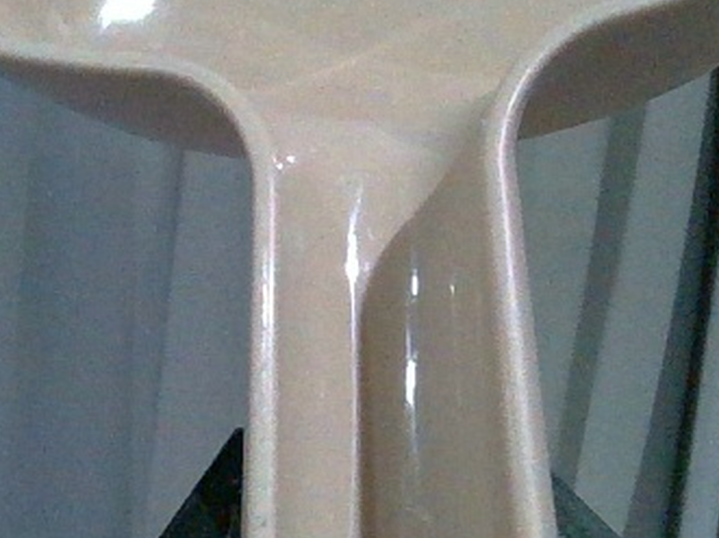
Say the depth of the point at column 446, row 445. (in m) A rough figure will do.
around 0.09 m
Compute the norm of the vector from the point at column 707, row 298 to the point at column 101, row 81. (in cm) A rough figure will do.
around 76 cm
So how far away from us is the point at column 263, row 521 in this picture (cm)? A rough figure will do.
around 8 cm
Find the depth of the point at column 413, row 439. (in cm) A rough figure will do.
around 9 cm
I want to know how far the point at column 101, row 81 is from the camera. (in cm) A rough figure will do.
around 10 cm
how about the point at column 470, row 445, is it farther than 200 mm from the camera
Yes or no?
no
